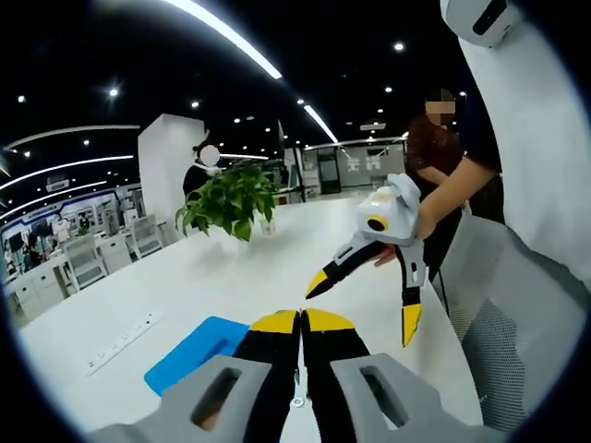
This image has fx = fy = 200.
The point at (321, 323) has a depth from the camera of 0.086 m.
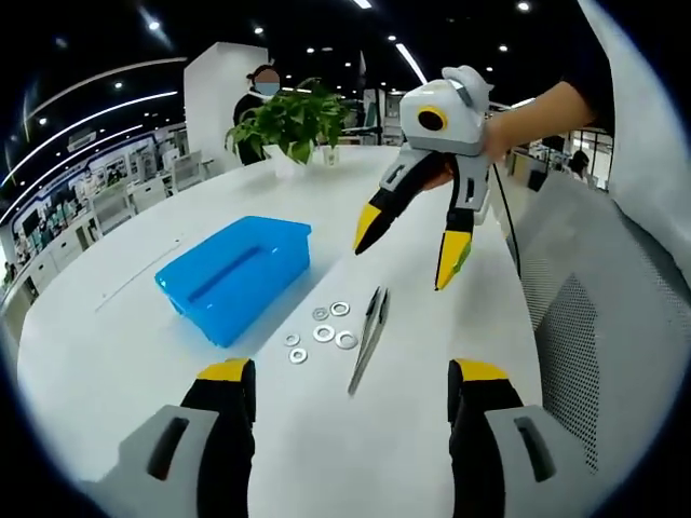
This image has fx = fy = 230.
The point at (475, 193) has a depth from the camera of 0.168 m.
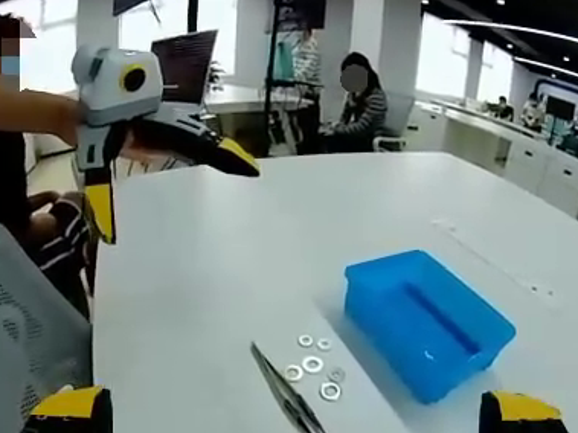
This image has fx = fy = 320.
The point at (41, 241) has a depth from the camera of 0.676 m.
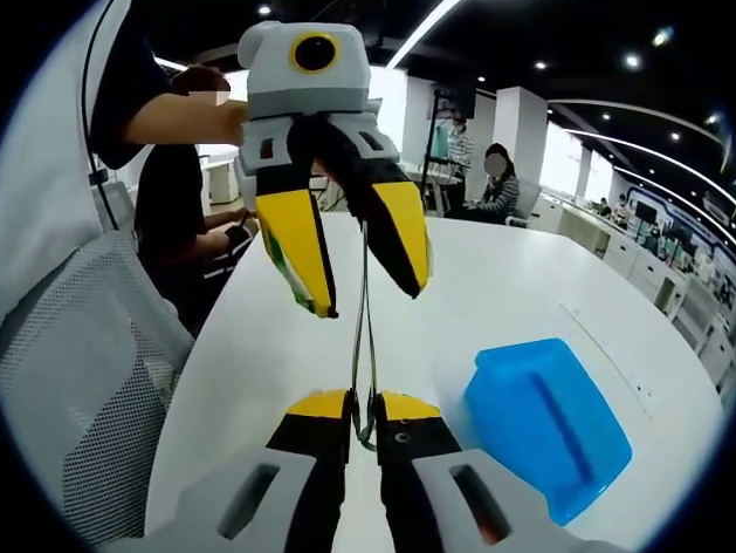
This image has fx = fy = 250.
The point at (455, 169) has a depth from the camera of 2.078 m.
